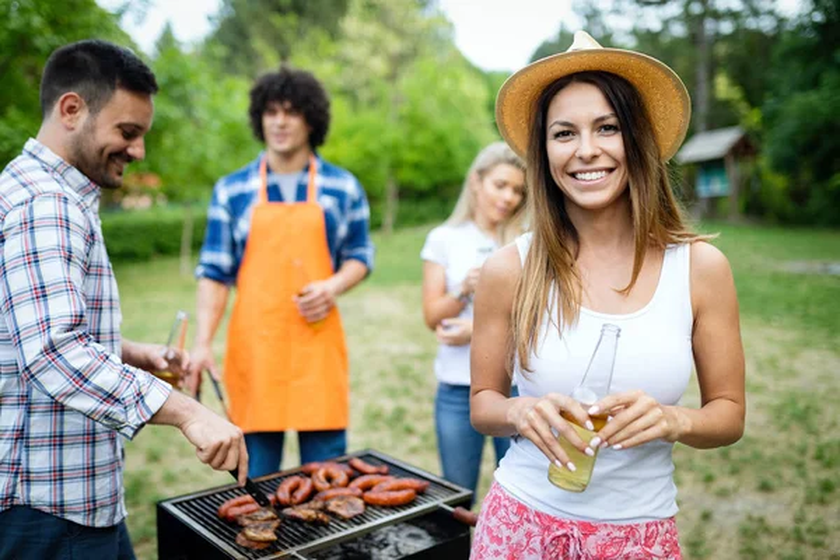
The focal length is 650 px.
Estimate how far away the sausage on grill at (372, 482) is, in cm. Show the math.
Edges: (350, 487), (389, 474)
Actual span ≈ 17.7 cm
Span in the image = √((389 − 350)² + (487 − 474)²) = 41 px
Distance = focal length × actual span ÷ span in the image = 650 × 17.7 ÷ 41 = 280.6 cm
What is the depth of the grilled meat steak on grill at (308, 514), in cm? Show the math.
Edges: (280, 512), (329, 517)
Actual span ≈ 18.7 cm
Span in the image = √((329 − 280)² + (517 − 512)²) = 49 px
Distance = focal length × actual span ÷ span in the image = 650 × 18.7 ÷ 49 = 248.1 cm
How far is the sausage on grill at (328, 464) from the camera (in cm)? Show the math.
Edges: (300, 467), (355, 471)
Actual span ≈ 25.0 cm
Span in the image = √((355 − 300)² + (471 − 467)²) = 55 px
Distance = focal length × actual span ÷ span in the image = 650 × 25.0 ÷ 55 = 295.5 cm
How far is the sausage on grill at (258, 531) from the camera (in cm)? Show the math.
Edges: (237, 535), (276, 531)
Actual span ≈ 14.0 cm
Span in the image = √((276 − 237)² + (535 − 531)²) = 39 px
Distance = focal length × actual span ÷ span in the image = 650 × 14.0 ÷ 39 = 233.3 cm
